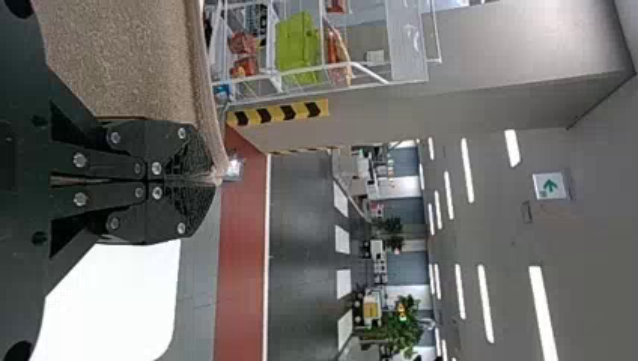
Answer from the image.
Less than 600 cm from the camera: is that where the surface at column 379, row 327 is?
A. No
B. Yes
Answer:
A
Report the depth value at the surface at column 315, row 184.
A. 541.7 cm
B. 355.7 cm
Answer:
A
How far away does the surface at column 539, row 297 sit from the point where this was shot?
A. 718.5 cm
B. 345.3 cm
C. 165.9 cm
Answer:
B
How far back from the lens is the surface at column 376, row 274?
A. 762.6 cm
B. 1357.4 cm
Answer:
B
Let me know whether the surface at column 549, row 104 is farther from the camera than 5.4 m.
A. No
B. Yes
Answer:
A
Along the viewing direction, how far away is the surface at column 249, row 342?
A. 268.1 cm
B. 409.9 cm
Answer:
A
